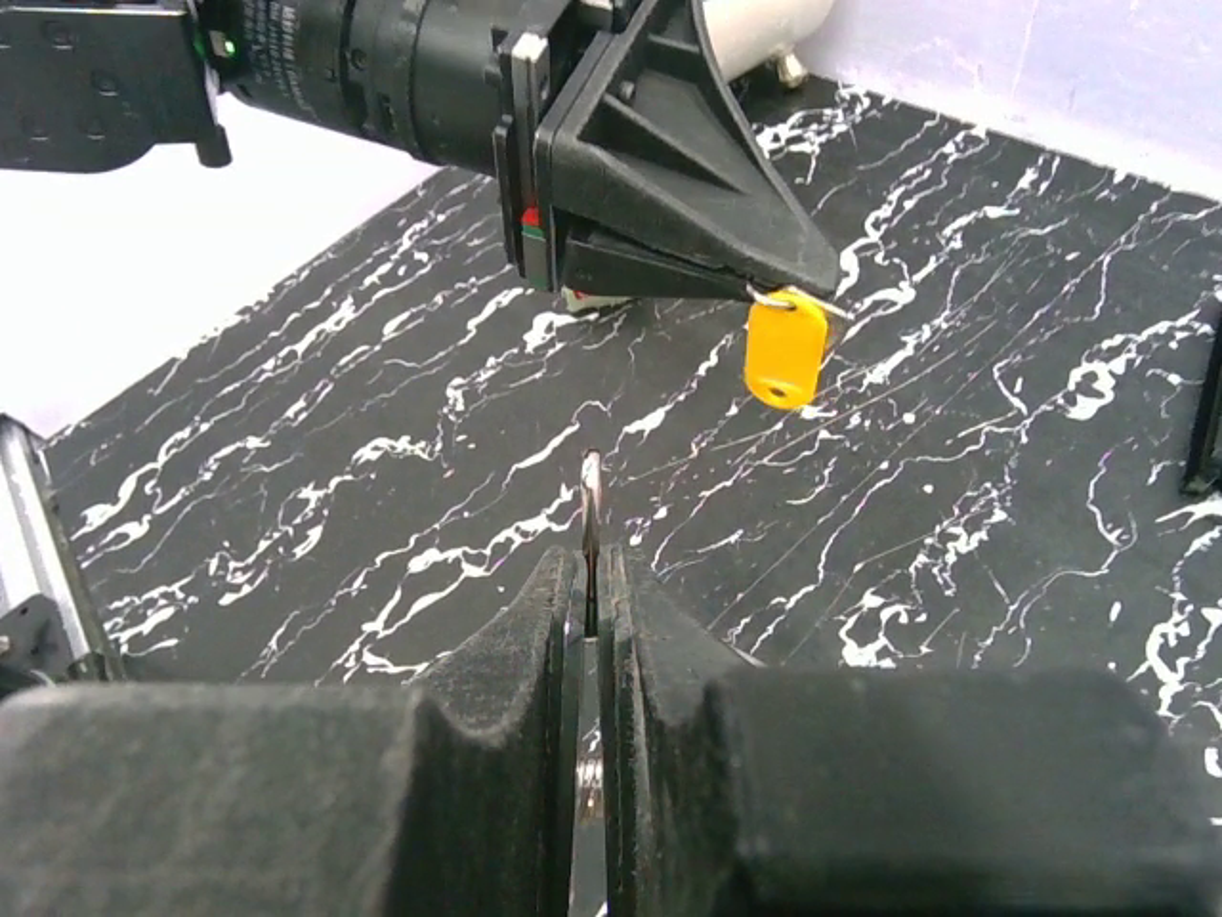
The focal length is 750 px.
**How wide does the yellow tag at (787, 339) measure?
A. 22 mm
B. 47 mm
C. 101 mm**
A.

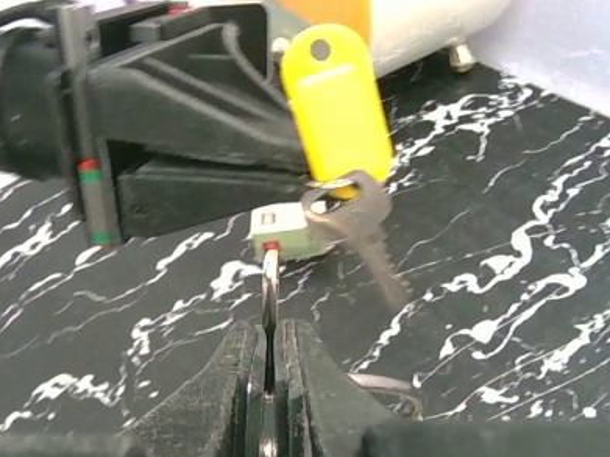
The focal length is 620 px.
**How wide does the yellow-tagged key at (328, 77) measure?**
23 mm

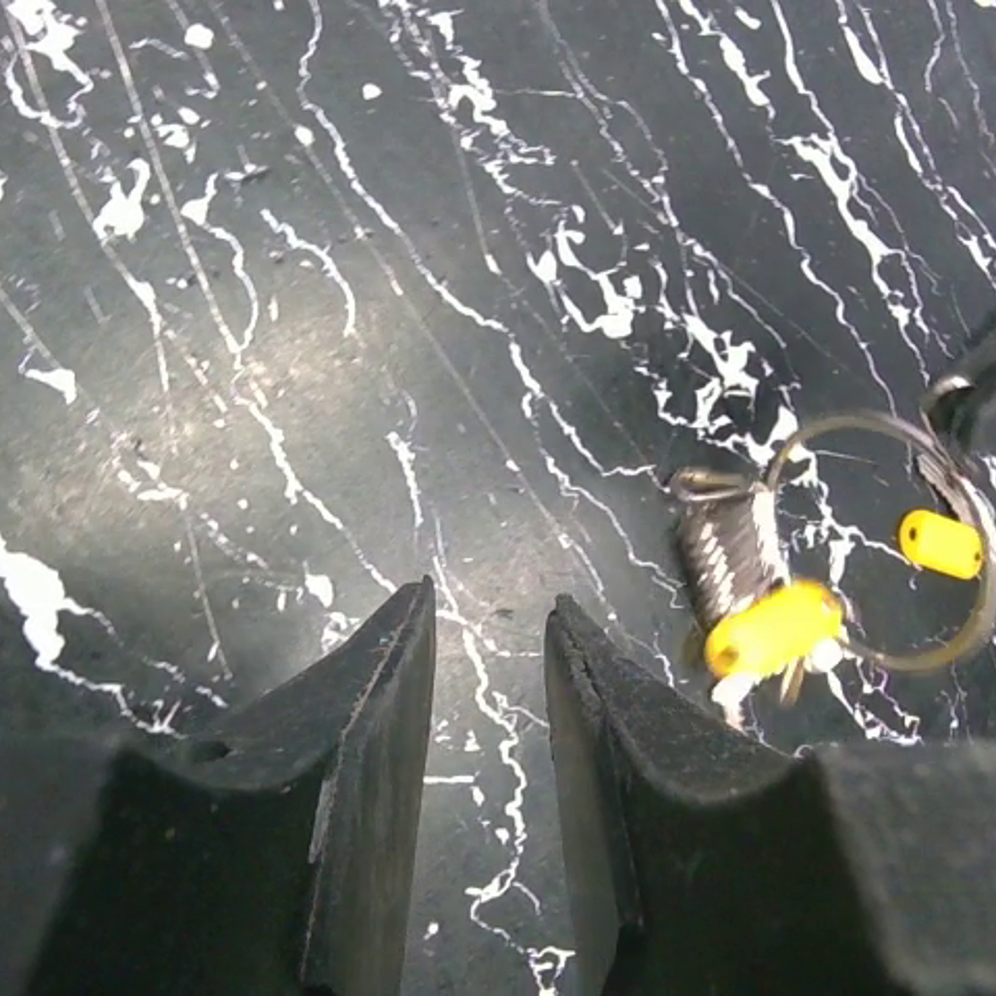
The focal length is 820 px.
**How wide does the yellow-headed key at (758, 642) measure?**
23 mm

